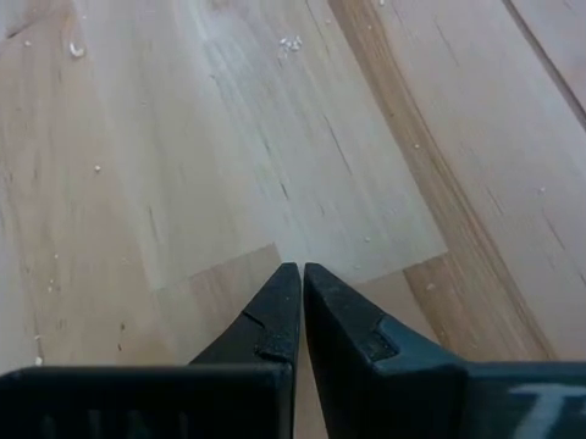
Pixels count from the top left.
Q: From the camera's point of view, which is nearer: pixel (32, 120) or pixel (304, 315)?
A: pixel (304, 315)
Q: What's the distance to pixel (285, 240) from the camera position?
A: ~11.8 cm
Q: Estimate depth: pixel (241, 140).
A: ~12.7 cm
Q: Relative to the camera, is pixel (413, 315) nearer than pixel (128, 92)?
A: yes
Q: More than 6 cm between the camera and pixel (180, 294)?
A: yes
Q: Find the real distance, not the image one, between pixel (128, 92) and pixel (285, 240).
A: ~8.0 cm
